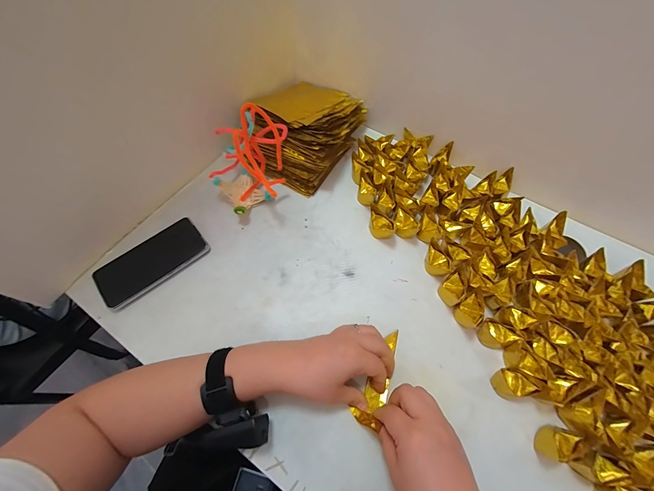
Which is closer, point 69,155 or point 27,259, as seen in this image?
point 69,155

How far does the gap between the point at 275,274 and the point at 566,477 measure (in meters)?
0.438

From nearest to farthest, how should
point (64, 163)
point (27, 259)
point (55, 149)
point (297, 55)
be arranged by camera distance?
point (55, 149)
point (64, 163)
point (27, 259)
point (297, 55)

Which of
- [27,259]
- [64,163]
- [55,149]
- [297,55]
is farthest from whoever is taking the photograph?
[297,55]

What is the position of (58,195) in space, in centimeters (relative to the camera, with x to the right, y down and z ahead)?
(-34.1, -6.4, 36.5)

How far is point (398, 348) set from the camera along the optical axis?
398 mm

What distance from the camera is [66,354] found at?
737 millimetres

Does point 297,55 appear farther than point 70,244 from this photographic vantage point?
Yes

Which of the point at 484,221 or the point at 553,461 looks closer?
the point at 553,461

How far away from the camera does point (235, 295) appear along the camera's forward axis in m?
0.432

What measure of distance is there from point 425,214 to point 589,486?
1.247ft

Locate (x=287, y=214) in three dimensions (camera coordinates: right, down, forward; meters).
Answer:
(-0.069, -0.054, 0.502)

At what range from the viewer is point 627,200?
1.709ft

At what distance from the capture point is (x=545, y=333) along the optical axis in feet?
1.260

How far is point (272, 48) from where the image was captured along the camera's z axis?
0.509 metres

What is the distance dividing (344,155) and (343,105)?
0.089 meters

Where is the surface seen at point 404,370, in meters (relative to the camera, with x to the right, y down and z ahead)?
(0.104, 0.168, 0.386)

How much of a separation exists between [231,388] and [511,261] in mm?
418

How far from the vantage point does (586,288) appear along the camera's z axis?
406 millimetres

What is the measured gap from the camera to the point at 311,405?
0.367 meters

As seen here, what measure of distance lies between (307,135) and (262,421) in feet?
1.377

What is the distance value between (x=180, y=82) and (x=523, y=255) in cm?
52.9

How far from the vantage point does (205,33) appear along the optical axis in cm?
36.9
